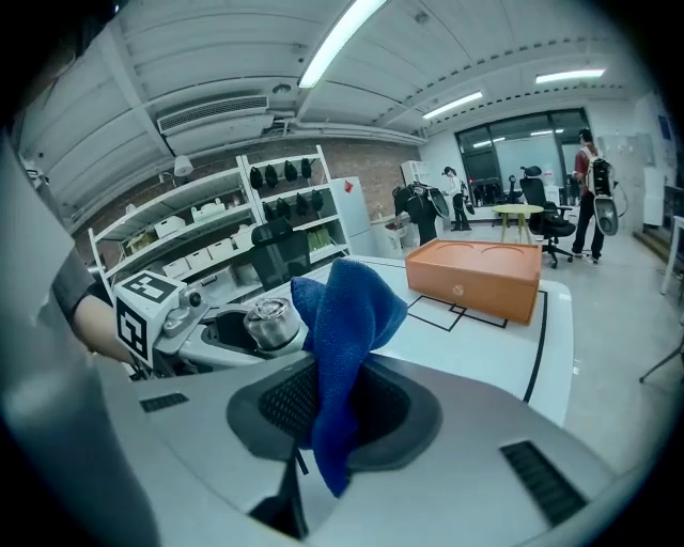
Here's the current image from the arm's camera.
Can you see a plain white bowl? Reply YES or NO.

NO

What's the camera depth reading for the point at column 356, row 143?

As far as I can tell, the point at column 356, row 143 is 285 cm from the camera.

